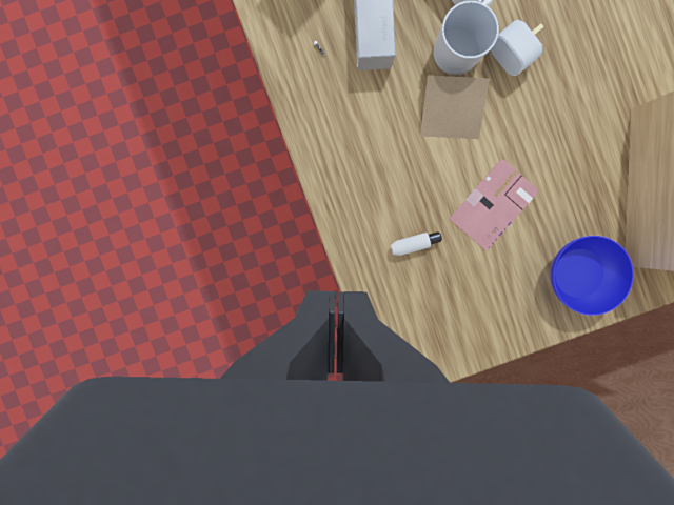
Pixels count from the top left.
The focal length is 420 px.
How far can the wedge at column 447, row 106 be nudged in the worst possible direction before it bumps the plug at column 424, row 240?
approximately 10.2 cm
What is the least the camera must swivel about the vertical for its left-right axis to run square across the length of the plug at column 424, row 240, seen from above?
approximately 72 degrees
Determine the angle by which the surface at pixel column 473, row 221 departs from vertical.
approximately 90 degrees
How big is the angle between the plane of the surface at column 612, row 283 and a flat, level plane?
approximately 52 degrees
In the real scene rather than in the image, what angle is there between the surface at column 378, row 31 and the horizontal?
approximately 0 degrees
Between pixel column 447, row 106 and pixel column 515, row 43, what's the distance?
approximately 8.5 cm
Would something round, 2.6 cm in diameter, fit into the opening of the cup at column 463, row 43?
yep
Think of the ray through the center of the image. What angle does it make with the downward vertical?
approximately 2 degrees
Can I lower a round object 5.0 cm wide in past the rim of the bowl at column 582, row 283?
yep
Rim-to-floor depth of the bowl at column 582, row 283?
approximately 2.5 cm
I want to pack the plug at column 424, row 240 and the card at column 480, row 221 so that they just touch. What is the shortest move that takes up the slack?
approximately 2.0 cm
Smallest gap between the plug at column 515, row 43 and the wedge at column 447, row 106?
approximately 2.8 cm
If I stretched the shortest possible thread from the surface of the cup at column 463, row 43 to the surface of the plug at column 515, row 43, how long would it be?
approximately 0.7 cm
